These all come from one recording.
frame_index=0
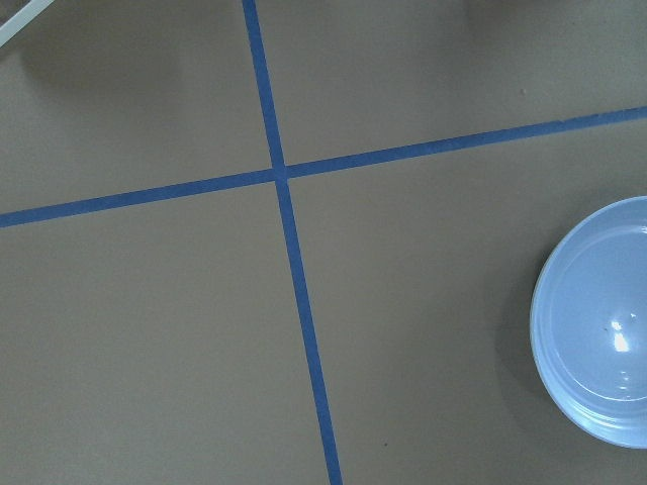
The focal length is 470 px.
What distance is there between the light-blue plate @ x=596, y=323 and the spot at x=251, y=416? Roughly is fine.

~29 centimetres

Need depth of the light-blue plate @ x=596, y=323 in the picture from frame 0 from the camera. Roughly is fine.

~39 centimetres

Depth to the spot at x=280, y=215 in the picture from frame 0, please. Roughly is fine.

~37 centimetres

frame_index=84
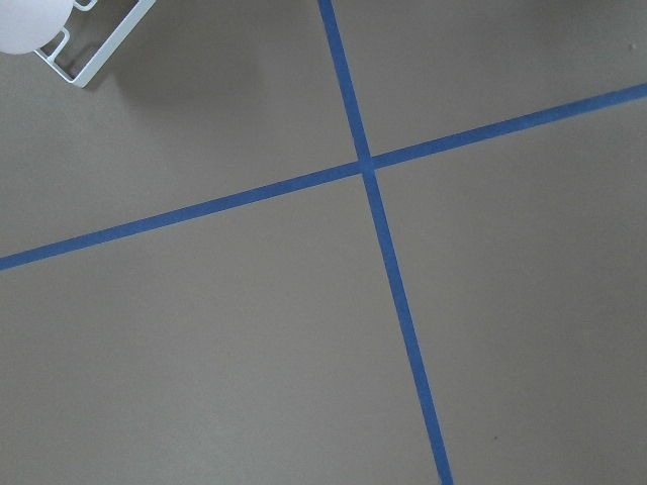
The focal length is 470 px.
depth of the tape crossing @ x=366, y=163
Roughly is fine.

~36 centimetres

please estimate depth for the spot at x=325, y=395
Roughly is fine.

~37 centimetres

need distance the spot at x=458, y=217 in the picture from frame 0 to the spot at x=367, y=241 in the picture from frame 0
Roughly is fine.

~8 centimetres

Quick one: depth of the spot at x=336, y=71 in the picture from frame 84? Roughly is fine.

~36 centimetres

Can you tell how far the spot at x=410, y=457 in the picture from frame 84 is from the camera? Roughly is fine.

~37 centimetres

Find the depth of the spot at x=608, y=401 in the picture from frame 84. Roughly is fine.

~35 centimetres

